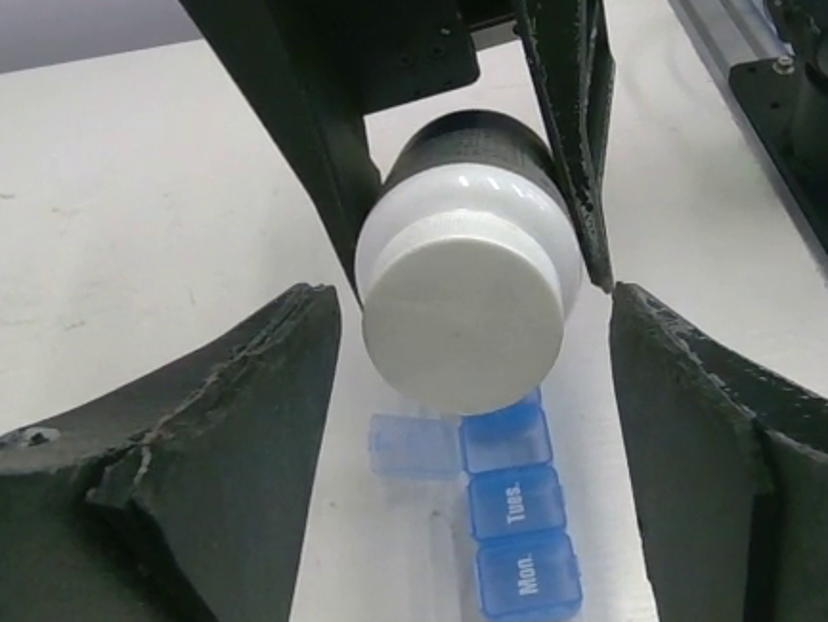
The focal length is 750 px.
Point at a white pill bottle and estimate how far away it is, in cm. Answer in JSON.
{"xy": [465, 263], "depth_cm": 14.1}
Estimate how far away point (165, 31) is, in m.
0.68
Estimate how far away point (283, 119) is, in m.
0.18
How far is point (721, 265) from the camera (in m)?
0.41
